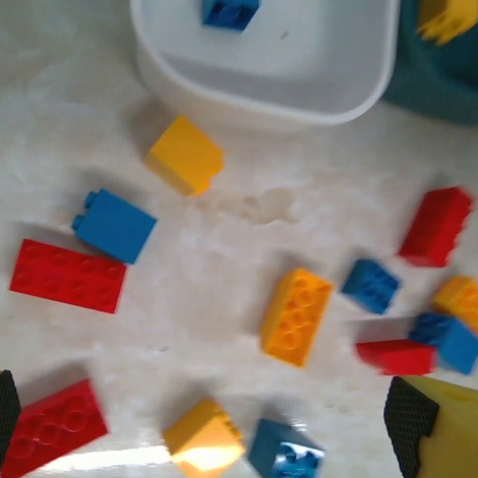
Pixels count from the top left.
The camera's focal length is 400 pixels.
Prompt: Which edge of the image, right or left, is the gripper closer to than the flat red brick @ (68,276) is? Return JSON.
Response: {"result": "right"}

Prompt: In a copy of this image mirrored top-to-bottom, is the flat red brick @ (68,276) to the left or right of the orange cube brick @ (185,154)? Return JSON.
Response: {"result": "left"}

